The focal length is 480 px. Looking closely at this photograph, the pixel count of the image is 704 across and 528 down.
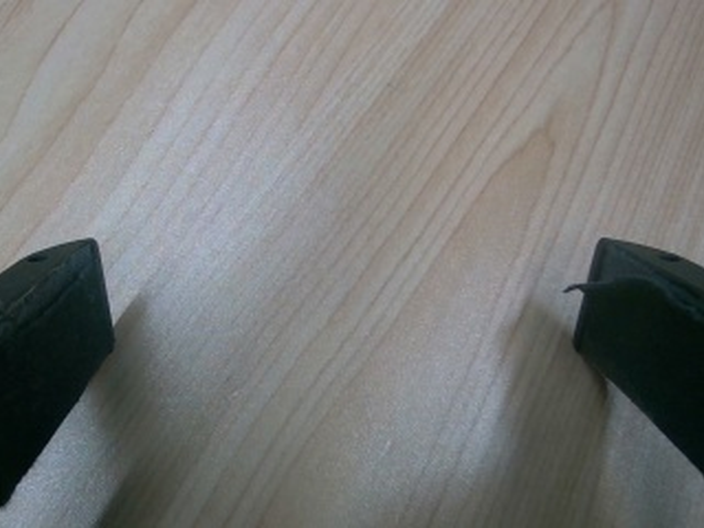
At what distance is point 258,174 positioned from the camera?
10.7cm

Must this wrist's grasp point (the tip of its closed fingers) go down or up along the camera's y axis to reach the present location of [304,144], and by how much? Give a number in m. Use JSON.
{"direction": "up", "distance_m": 0.035}

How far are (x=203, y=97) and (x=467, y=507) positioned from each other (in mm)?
105

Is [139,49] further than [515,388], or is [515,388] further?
[139,49]

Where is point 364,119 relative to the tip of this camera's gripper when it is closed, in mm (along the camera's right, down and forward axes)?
(3, -41, 2)

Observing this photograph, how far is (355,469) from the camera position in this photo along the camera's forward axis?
0.09 metres

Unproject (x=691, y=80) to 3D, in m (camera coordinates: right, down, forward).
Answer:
(0.086, -0.047, 0.129)

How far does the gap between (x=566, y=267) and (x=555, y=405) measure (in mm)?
29

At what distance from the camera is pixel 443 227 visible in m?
0.11

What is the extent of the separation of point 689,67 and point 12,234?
170 mm

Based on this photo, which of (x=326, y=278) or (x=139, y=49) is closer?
(x=326, y=278)

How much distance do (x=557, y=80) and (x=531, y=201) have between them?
37mm

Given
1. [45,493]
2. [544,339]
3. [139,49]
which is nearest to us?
[45,493]

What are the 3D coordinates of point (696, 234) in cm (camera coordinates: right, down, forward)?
(7.5, -0.7, 11.1)

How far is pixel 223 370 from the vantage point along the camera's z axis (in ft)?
0.29

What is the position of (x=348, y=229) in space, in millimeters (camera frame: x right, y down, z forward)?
(-1, -7, 104)

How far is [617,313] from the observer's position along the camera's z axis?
0.08m

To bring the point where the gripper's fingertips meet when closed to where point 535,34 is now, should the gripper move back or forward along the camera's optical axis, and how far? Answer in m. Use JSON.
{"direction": "forward", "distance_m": 0.018}

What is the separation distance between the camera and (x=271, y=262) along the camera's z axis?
0.325ft

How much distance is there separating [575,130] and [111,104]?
11.3cm

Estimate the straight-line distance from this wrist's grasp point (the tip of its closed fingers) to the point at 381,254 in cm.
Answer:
1.5

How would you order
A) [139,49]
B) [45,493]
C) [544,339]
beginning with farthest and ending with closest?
[139,49] > [544,339] > [45,493]

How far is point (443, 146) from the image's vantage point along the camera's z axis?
11.4 cm

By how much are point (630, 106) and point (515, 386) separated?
0.256ft

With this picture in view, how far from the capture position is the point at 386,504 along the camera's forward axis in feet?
0.27

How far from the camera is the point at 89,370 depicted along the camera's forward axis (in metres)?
0.07

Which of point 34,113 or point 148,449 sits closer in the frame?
point 148,449
